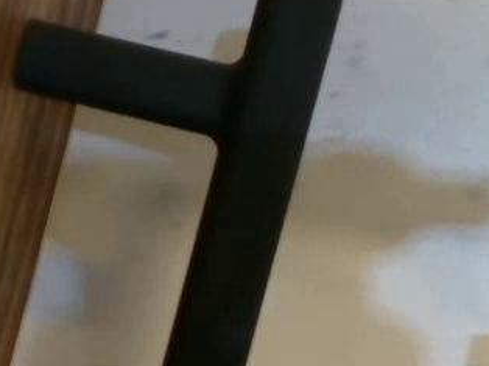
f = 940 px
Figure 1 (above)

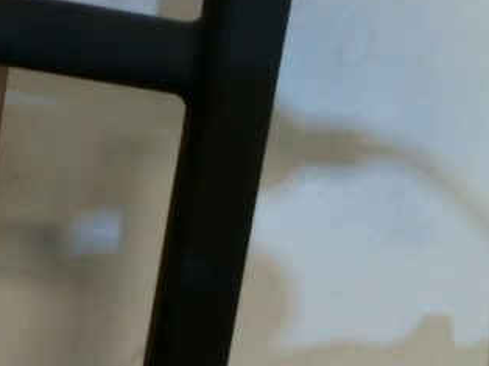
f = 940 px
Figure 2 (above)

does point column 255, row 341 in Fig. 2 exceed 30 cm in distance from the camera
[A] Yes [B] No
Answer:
[B]
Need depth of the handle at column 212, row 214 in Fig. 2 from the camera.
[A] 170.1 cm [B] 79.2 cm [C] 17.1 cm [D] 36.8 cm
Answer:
[C]
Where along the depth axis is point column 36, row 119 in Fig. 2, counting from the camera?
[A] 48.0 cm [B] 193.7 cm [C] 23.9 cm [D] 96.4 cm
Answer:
[C]
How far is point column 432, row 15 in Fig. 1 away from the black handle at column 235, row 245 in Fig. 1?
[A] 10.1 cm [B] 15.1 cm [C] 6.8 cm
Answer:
[A]
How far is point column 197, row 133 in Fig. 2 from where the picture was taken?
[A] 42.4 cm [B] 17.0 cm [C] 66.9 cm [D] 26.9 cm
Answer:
[B]
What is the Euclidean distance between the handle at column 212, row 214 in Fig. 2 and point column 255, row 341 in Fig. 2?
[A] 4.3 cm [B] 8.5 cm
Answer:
[B]
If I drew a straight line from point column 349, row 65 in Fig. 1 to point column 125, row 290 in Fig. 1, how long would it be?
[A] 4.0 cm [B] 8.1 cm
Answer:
[B]
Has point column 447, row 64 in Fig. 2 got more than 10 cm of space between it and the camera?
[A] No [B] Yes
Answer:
[B]
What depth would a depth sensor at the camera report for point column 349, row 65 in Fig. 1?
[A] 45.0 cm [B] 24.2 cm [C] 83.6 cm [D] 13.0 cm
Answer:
[B]
